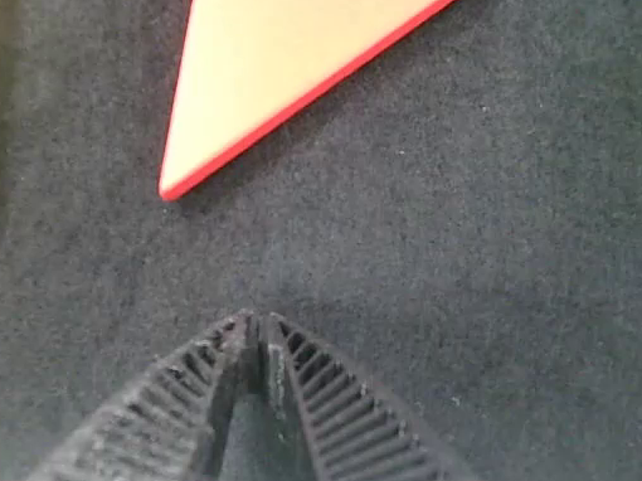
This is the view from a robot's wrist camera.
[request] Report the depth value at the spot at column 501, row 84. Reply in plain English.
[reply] I'd say 5.6 in.
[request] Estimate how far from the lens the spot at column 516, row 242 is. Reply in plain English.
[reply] Depth: 5.5 in.
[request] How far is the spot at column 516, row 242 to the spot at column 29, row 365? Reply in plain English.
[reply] Somewhere around 4.8 in.
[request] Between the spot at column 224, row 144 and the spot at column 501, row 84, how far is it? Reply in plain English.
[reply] Best guess: 2.7 in.
